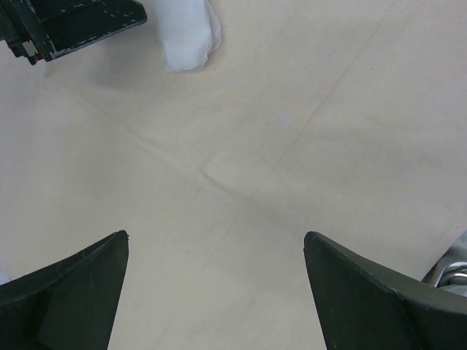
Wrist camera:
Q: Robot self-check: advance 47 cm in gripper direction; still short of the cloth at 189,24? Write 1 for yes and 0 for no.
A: 0
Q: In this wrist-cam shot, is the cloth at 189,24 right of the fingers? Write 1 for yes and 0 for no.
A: 0
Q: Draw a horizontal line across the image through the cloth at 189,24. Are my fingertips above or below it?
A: below
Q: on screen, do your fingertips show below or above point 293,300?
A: above
